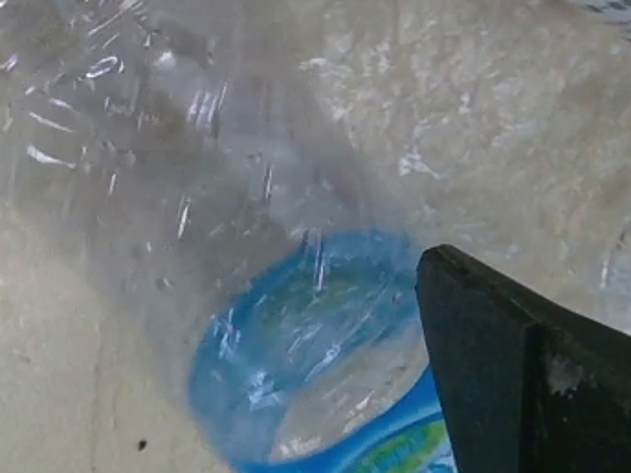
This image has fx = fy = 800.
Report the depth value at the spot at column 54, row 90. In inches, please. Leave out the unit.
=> 6.6
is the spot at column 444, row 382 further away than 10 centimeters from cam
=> Yes.
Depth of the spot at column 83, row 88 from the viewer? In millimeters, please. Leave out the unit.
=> 170
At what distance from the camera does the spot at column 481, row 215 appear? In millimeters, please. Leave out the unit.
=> 212
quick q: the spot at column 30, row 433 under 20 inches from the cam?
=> Yes.
